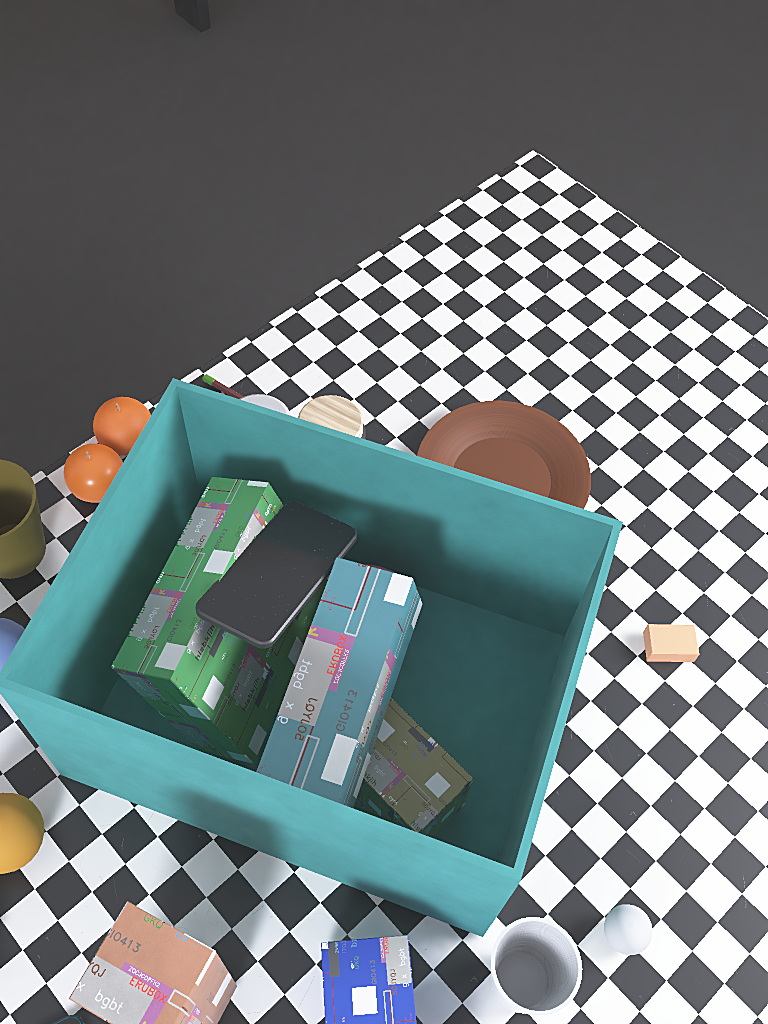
Prompt: How wide should I open the fingers to get around the ball at pixel [628, 929]?
Response: approx. 0.038 metres

Prompt: What's the z-distance of the phone at pixel [276, 574] from the camera?
Response: approx. 0.892 metres

Prompt: Guess how far the box at pixel [412, 777] is from the lens.
Response: approx. 0.891 metres

